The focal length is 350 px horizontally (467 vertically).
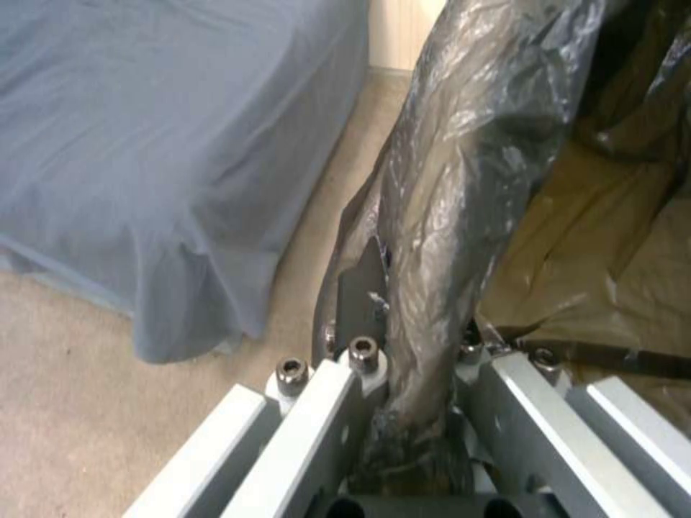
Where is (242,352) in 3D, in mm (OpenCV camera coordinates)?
(-173, 112, 600)

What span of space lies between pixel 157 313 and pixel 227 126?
18.1cm

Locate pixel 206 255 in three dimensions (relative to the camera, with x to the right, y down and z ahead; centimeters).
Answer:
(-15.2, -0.8, 38.9)

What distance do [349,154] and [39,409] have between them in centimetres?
69.4

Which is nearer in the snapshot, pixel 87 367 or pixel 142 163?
pixel 142 163

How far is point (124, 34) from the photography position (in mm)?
586

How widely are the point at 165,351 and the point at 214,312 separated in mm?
65

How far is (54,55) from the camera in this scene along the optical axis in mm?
548

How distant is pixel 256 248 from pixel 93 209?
0.603 ft

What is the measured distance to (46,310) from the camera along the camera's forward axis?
0.688 metres

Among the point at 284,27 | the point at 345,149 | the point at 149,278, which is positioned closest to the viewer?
the point at 149,278

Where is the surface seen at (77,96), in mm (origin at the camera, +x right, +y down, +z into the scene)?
(-359, -169, 470)

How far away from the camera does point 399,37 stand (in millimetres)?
966

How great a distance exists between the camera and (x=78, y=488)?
1.666 ft

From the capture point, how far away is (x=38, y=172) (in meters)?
0.395

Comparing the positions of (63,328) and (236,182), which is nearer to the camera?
(236,182)

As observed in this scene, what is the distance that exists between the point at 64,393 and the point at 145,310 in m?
0.341

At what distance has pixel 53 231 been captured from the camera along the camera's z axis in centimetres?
39.0

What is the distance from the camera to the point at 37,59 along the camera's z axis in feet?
1.783

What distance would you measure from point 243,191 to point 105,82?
24.8cm

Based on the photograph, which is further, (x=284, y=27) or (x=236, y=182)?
(x=284, y=27)

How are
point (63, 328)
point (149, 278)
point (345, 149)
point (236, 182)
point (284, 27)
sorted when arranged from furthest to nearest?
1. point (345, 149)
2. point (63, 328)
3. point (284, 27)
4. point (236, 182)
5. point (149, 278)

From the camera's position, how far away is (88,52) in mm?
551
